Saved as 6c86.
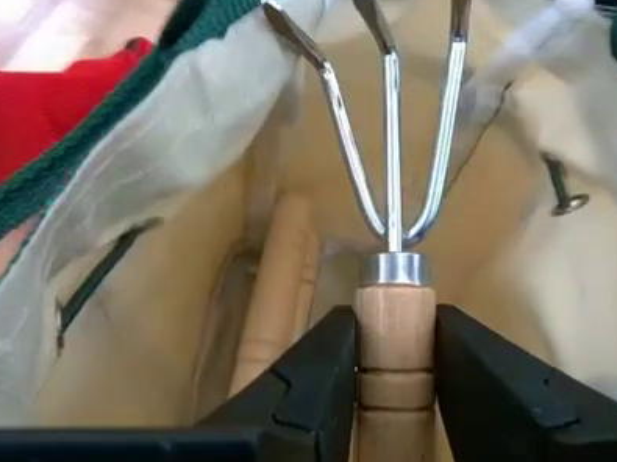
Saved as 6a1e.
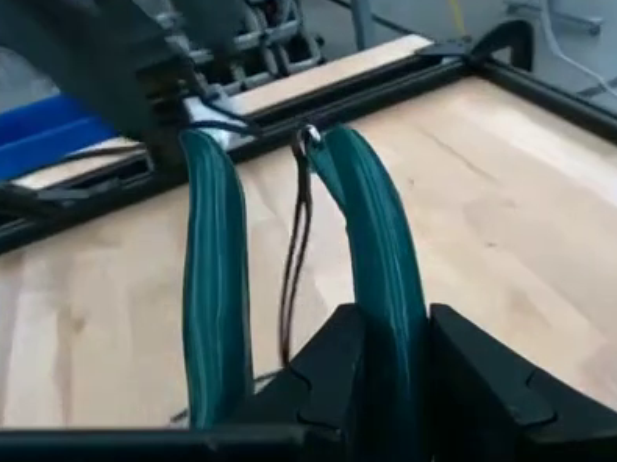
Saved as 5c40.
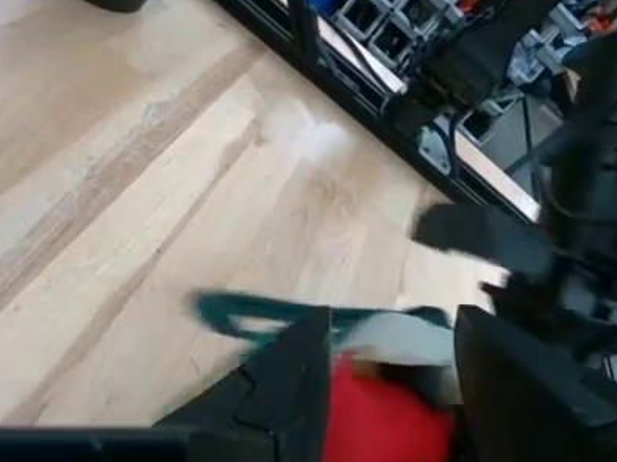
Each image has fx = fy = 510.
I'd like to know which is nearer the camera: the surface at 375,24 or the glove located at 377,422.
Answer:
glove located at 377,422
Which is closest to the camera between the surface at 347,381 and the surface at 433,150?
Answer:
surface at 347,381
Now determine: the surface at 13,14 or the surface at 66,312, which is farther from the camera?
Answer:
surface at 13,14
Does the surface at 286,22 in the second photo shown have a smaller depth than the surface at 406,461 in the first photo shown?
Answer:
no
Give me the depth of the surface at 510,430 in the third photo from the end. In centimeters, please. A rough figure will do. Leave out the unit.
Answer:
7
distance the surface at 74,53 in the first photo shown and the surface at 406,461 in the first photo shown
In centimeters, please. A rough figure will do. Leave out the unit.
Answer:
34
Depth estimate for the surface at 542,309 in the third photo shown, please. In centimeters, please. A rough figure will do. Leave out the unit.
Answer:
22
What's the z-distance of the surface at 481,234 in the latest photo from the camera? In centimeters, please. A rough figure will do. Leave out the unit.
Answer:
18
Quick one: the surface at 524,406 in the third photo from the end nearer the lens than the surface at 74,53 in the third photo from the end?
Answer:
yes
